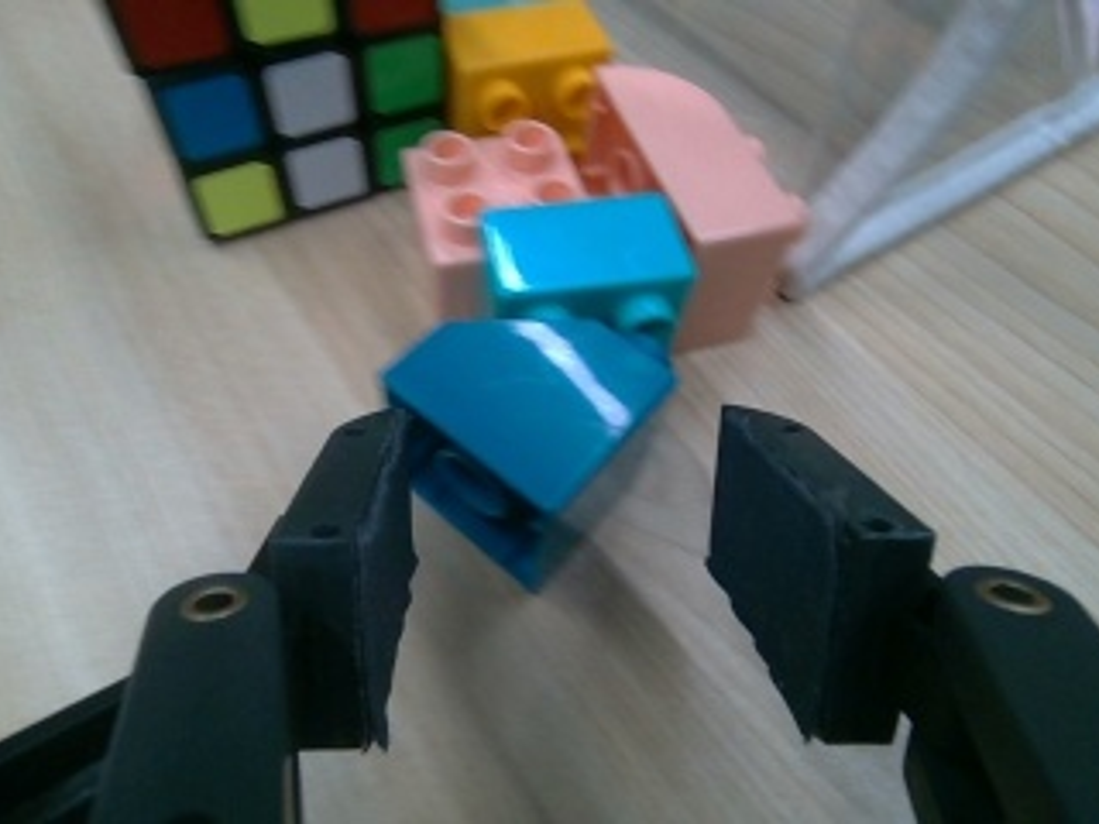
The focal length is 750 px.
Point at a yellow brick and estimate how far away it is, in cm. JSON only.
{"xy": [530, 60], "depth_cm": 14.4}
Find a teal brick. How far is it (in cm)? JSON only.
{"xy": [592, 248], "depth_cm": 11.9}
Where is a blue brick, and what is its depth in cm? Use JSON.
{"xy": [530, 420], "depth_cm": 9.2}
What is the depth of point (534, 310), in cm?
11.6
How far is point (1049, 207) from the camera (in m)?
0.173
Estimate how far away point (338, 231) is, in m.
0.162
